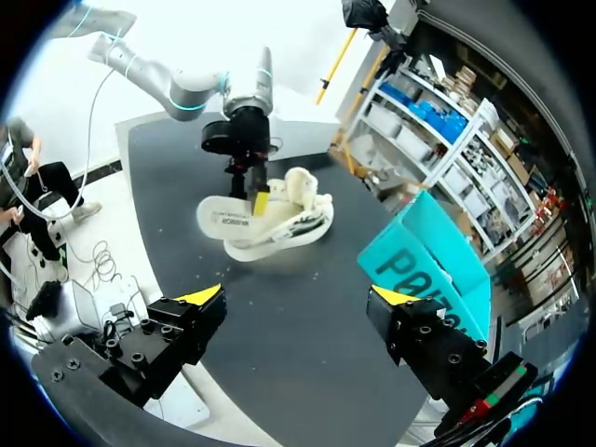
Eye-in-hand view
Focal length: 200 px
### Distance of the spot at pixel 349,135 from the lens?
245 centimeters

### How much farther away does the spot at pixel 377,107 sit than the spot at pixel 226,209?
165 centimeters

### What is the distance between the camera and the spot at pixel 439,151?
175 centimeters

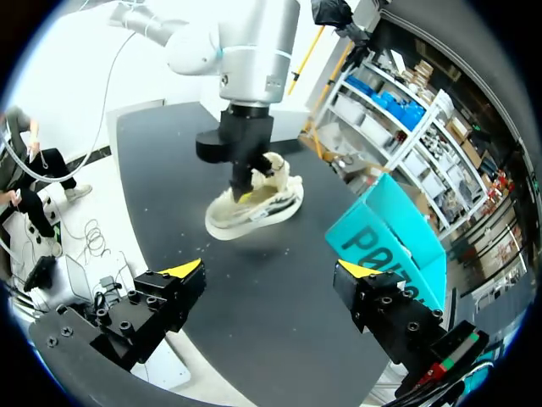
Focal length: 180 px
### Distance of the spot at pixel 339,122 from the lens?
232 centimeters

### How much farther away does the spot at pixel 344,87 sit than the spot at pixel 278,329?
181 centimeters

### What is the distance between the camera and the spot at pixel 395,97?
160 centimeters

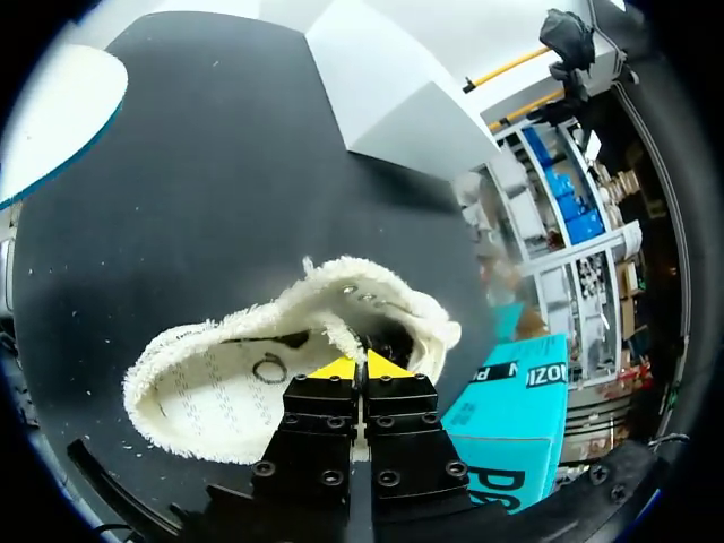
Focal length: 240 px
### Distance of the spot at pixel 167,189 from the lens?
13 centimeters

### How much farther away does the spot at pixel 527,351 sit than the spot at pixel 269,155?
13 centimeters

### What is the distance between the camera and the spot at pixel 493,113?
156 centimeters

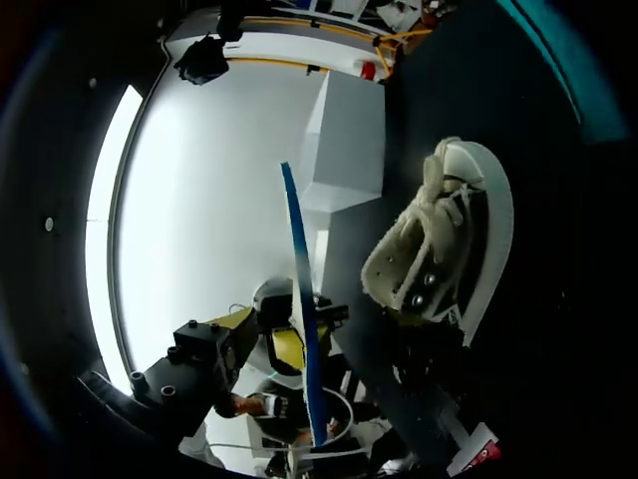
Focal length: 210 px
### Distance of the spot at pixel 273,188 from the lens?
154 centimeters

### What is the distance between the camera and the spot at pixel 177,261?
137 centimeters

